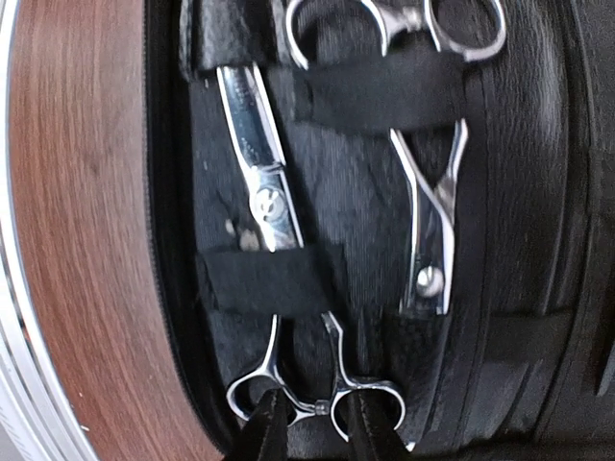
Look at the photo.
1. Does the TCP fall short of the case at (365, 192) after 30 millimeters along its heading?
no
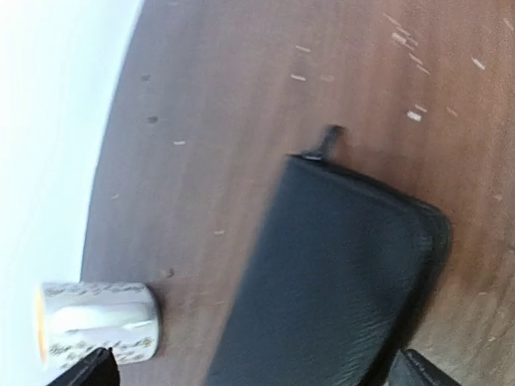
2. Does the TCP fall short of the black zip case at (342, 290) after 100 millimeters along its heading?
no
